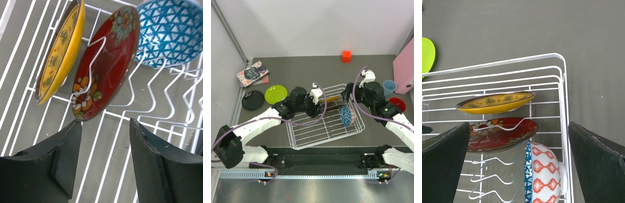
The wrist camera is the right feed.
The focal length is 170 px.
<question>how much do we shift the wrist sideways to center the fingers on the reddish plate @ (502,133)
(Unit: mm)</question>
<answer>Estimate: 32 mm to the left.</answer>
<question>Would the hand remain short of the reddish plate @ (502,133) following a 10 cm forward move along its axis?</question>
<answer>no</answer>
